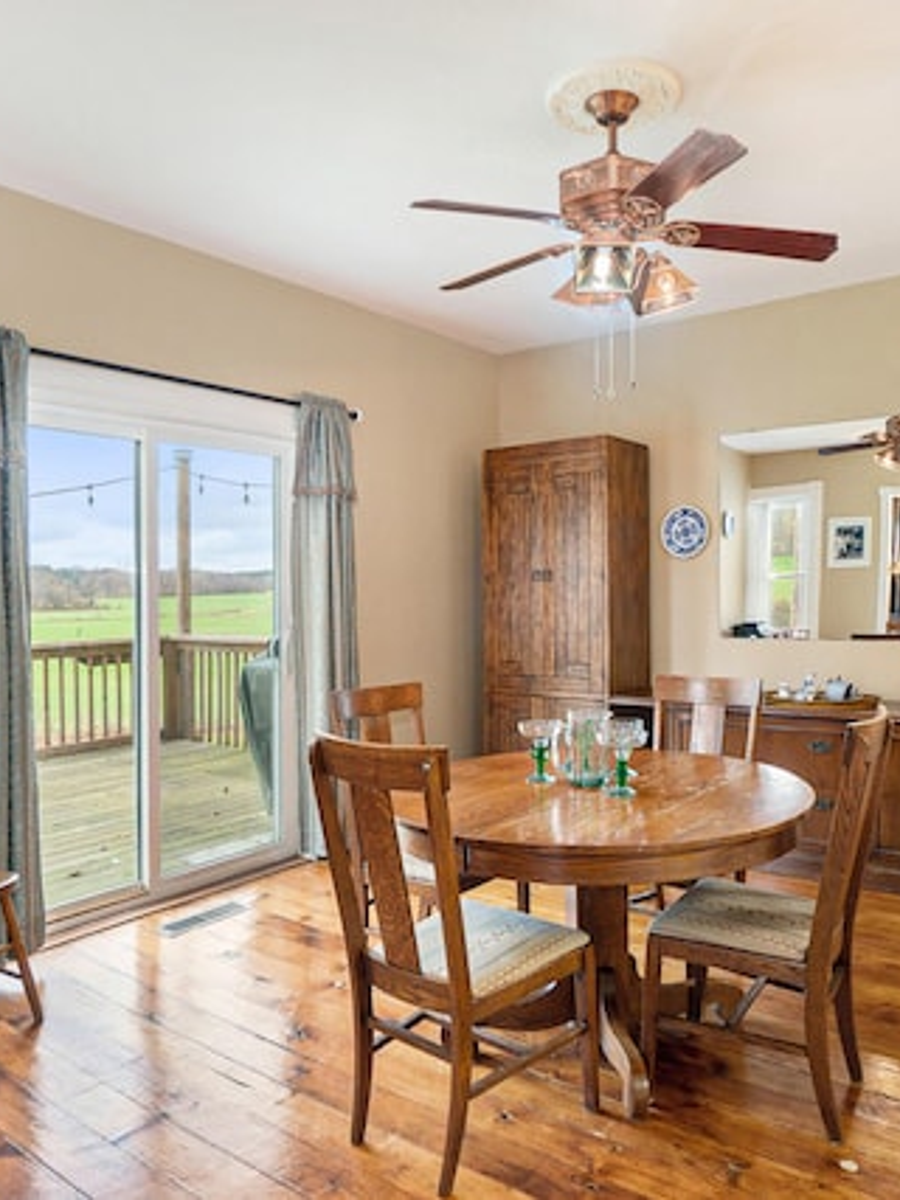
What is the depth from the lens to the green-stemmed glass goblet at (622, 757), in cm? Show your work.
Opposite edges: (626, 718), (625, 798)
Real span parallel to the image plane ≈ 23.1 cm
Span in pixels = √((626 − 625)² + (798 − 718)²) = 80 px
Focal length ≈ 910 px
Distance = focal length × real span ÷ span in pixels = 910 × 23.1 ÷ 80 = 262.8 cm
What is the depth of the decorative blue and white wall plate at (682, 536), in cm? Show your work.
Opposite edges: (685, 504), (685, 560)
Real span parallel to the image plane ≈ 31.1 cm
Span in pixels = 560 − 504 = 56 px
Distance = focal length × real span ÷ span in pixels = 910 × 31.1 ÷ 56 = 505.4 cm
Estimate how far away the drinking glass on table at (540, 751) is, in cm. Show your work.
Opposite edges: (538, 718), (538, 783)
Real span parallel to the image plane ≈ 19.7 cm
Span in pixels = 783 − 718 = 65 px
Distance = focal length × real span ÷ span in pixels = 910 × 19.7 ÷ 65 = 275.8 cm
